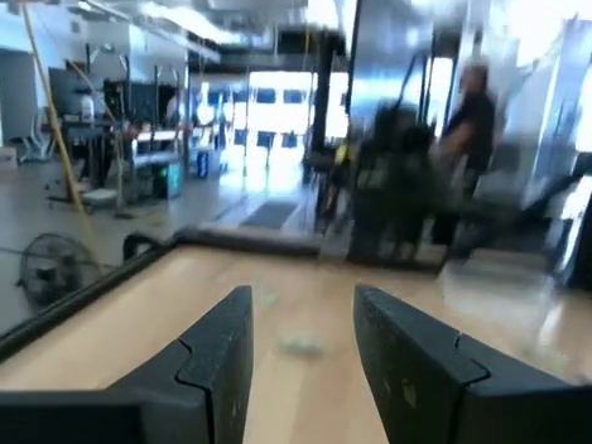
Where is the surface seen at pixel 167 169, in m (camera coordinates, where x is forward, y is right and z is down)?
(4.860, -1.569, -0.634)

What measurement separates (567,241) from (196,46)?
5179mm

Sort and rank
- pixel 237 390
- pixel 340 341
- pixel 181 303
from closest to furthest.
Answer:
1. pixel 237 390
2. pixel 340 341
3. pixel 181 303

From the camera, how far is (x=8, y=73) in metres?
5.16

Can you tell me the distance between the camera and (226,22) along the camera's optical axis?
5054mm

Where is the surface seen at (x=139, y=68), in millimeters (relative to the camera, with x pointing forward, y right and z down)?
(4964, -1960, -1915)

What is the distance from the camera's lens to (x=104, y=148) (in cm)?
457.3

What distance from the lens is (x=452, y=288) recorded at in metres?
0.67

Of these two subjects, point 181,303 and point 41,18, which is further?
point 41,18

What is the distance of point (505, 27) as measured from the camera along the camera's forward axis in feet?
14.44

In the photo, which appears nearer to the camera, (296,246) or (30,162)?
(296,246)

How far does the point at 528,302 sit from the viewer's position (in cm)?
64.9

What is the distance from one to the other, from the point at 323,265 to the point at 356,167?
23.3 centimetres

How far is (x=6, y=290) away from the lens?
2297 millimetres

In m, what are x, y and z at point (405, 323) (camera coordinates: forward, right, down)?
(0.082, 0.021, 0.020)

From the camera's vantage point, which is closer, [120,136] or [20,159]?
[120,136]

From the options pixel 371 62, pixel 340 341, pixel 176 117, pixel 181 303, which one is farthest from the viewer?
pixel 176 117

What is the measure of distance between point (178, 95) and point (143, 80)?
0.46m

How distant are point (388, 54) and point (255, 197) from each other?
388.9 cm

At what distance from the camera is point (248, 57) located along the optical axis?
5.13m

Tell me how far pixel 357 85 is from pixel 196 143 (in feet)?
14.26

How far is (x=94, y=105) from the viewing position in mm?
4036

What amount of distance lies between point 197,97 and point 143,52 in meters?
0.86
